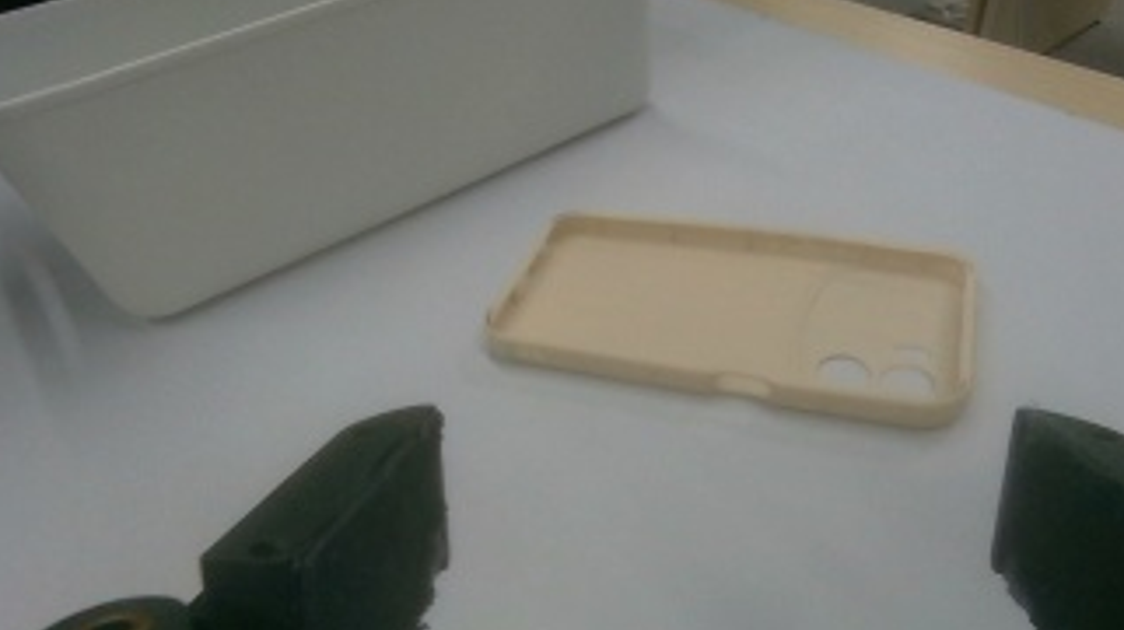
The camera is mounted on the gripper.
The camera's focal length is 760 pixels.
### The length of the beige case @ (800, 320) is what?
~6.7 in.

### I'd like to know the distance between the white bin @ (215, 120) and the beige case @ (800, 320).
~8.7 in.

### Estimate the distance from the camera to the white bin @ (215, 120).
~10.6 in.

